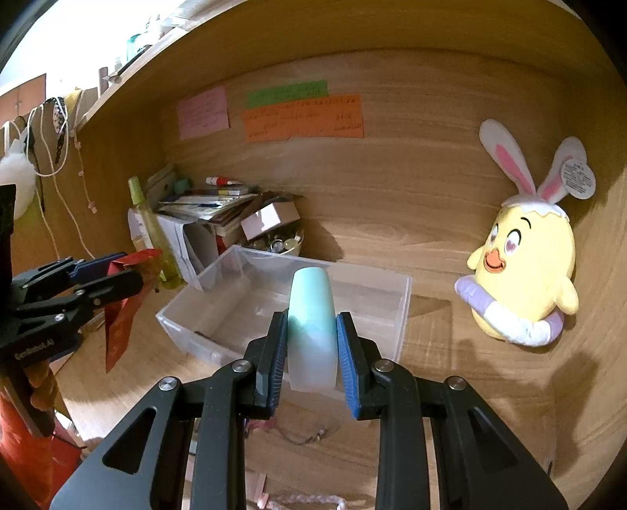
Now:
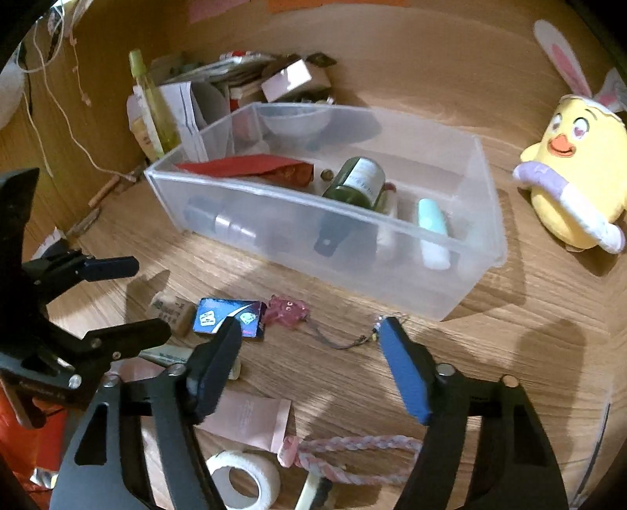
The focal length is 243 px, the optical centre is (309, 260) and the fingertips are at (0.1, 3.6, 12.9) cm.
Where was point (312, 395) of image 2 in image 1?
[280, 471]
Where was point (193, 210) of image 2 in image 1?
[195, 348]
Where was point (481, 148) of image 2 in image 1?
[409, 287]
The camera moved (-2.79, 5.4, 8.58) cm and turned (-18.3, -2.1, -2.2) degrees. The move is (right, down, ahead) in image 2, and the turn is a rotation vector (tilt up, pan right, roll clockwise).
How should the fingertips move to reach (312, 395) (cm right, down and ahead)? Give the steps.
Match in image 1: (280, 471)
Lens distortion: too large to triangulate
Depth ≈ 12.4 cm
Right of the camera ≈ 0.2 cm
Down from the camera ≈ 7.7 cm
From the fingertips = (right, down, depth) − fingertips = (0.2, 7.7, 12.4) − (0.1, 3.6, 12.9) = (0.1, 4.1, -0.5) cm
Would the fingertips close on that exact spot? no
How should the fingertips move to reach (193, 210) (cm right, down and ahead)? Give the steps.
Match in image 1: (195, 348)
Lens distortion: too large to triangulate
Depth ≈ 17.9 cm
Right of the camera ≈ -9.5 cm
Down from the camera ≈ -4.1 cm
From the fingertips = (right, down, depth) − fingertips = (-9.5, -4.1, 17.9) − (0.1, 3.6, 12.9) = (-9.6, -7.7, 5.0) cm
Would the fingertips close on that exact spot? no
